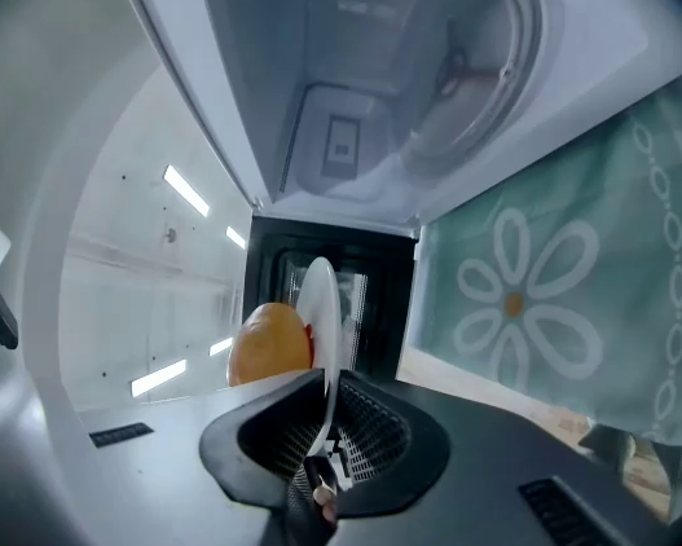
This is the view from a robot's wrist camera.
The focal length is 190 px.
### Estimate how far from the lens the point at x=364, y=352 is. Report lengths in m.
about 0.281 metres

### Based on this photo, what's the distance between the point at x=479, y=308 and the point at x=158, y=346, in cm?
about 400.7 centimetres

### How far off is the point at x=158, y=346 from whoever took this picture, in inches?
about 93.4 inches

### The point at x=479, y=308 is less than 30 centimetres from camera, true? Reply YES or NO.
YES

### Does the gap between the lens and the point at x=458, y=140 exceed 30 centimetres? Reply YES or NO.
NO

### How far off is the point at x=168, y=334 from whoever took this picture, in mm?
about 2663 millimetres

